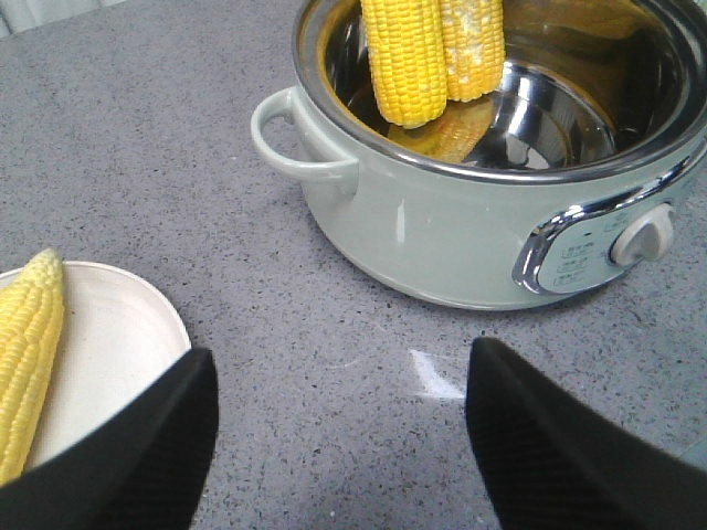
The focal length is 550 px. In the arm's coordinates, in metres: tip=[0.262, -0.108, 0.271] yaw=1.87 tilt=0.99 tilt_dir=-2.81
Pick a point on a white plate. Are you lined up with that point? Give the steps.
White plate: at (109, 341)
Where the gripper would land if lowered straight down: (349, 527)
Error right in the image: about -0.150 m
Error up in the image: about 0.104 m
Image right, in the arm's axes = (cos(yaw), sin(yaw)) = (cos(1.87), sin(1.87)) = (-0.295, 0.956)
Image up, in the arm's axes = (-sin(yaw), cos(yaw)) = (-0.956, -0.295)
Move = error right * image right + error up * image up = -0.150 * (-0.295, 0.956) + 0.104 * (-0.956, -0.295) = (-0.055, -0.174) m
Target = tip + move = (0.262, -0.108) + (-0.055, -0.174) = (0.207, -0.282) m
Length of the move = sqrt((-0.055)^2 + (-0.174)^2) = 0.182 m
Lined up (within 0.02 m)? 0.182 >= 0.02, so no
